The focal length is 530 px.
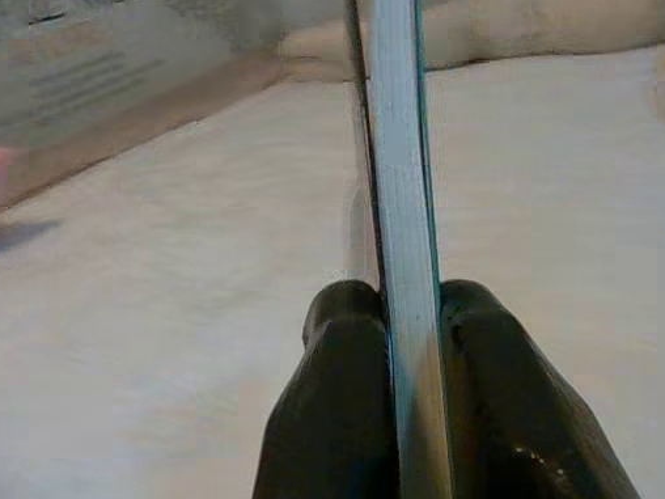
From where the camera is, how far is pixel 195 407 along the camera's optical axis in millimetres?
295

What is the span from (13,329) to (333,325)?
453 millimetres

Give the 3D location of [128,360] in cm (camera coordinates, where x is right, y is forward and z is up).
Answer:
(-13.4, 35.7, -7.4)

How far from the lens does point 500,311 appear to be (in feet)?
0.258

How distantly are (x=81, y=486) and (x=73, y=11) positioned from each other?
920 mm

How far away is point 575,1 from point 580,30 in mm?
58

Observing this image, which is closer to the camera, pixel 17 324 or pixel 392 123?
pixel 392 123

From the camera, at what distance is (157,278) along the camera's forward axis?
44.8 centimetres

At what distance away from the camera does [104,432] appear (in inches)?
11.92

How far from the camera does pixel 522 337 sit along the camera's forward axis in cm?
7.3

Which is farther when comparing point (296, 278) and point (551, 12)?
point (551, 12)

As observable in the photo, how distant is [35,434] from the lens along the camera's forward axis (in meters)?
0.322

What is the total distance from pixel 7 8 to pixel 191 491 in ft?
3.087

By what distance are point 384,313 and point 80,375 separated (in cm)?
33.5

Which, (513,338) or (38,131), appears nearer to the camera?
(513,338)

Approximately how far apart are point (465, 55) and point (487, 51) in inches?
1.35

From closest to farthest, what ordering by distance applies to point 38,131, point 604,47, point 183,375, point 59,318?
1. point 183,375
2. point 59,318
3. point 604,47
4. point 38,131

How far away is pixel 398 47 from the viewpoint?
8.7 cm

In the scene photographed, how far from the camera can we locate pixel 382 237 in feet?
0.279

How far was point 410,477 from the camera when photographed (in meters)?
0.073

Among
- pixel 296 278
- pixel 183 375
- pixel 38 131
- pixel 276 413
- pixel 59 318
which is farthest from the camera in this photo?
pixel 38 131

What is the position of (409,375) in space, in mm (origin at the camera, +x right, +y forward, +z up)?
(11, 78, -19)

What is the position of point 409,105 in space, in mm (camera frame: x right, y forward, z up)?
(12, 86, 23)
